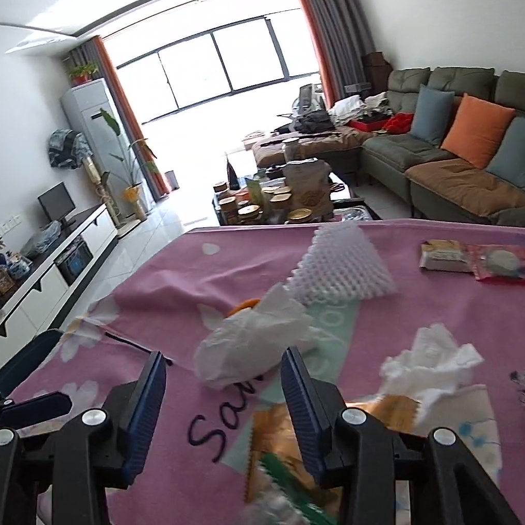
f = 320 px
What's the minimum gripper opening that fits around the white tissue near (246, 345)?
5.0 cm

Let me know the length of the white tissue near (246, 345).
9.7 cm

